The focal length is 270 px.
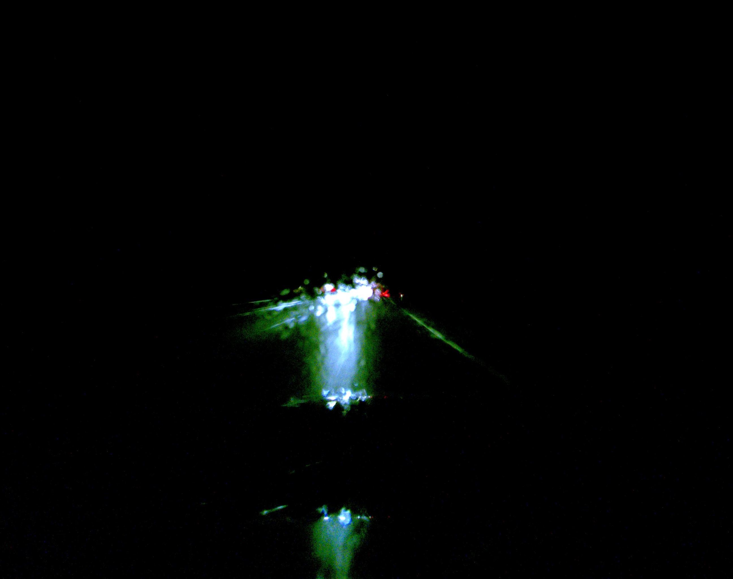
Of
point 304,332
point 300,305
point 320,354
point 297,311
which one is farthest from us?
point 300,305

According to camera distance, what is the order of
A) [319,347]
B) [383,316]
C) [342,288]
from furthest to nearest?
[342,288]
[383,316]
[319,347]

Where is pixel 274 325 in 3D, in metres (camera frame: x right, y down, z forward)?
(-4.12, 1.56, 11.62)

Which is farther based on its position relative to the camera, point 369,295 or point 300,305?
point 369,295

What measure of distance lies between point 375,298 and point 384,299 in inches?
37.7

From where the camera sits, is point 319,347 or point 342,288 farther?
point 342,288

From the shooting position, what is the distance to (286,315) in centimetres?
1771

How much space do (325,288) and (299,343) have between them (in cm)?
4024

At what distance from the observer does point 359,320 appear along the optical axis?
12347mm

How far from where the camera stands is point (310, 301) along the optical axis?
2677 cm

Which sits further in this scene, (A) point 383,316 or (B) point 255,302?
(B) point 255,302

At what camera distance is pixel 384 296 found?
2879cm

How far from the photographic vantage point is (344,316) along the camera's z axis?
45.5 ft

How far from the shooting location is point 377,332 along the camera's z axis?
29.7 ft

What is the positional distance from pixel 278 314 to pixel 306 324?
5.77 meters

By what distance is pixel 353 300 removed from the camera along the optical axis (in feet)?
93.9

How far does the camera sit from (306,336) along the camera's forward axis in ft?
27.8

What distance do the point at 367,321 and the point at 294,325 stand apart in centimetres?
313

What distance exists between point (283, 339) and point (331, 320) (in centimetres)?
459

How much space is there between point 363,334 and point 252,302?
1128 centimetres

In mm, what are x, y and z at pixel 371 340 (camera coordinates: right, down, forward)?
(-8, 1444, 7675)

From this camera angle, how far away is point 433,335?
28.4 feet

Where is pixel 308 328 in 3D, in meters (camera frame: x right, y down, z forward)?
(-2.35, 1.50, 10.14)
